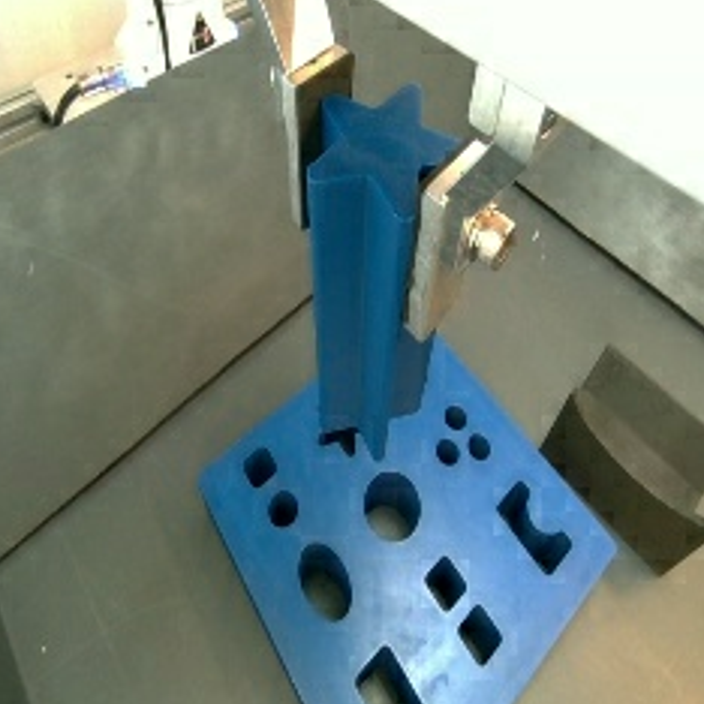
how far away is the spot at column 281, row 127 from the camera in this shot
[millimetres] 481 mm
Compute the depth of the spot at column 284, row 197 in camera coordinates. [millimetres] 489 mm
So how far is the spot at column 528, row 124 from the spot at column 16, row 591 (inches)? 17.3 in
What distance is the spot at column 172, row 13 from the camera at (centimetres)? 52.1 cm
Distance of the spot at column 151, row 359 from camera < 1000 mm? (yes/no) Yes
